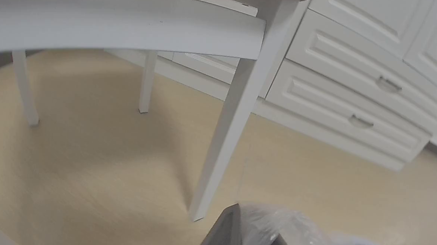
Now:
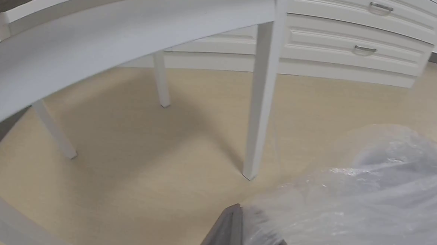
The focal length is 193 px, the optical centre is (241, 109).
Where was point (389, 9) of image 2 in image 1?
[398, 87]
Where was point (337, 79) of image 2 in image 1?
[325, 143]
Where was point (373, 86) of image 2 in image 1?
[359, 160]
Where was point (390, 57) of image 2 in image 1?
[385, 135]
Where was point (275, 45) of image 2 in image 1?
[253, 87]
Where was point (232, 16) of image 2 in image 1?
[201, 37]
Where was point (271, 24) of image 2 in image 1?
[255, 60]
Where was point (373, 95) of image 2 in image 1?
[356, 169]
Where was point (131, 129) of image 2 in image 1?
[99, 122]
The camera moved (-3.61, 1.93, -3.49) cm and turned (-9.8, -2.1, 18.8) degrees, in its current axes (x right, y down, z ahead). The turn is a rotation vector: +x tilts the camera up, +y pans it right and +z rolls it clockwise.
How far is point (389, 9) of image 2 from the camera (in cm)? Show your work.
Same point in image 1: (398, 87)
Lens distortion: too large to triangulate
Depth ≈ 56.9 cm
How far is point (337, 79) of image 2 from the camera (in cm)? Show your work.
Same point in image 1: (325, 143)
Lens distortion: too large to triangulate
Depth ≈ 81.6 cm
